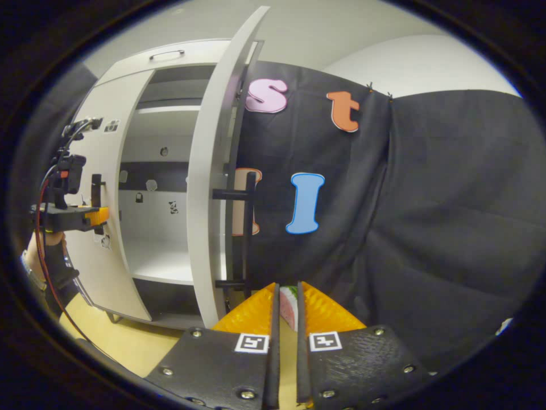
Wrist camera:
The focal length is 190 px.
> Compare the depth of the spot at pixel [352, 302] and the spot at pixel [185, 257]; which is closer to the camera?
spot at pixel [185, 257]
> I need to know: is the spot at pixel [358, 284] nearer the camera than the spot at pixel [261, 146] is?
no
> Pick the farther one: the spot at pixel [196, 331] or the spot at pixel [369, 287].
spot at pixel [369, 287]
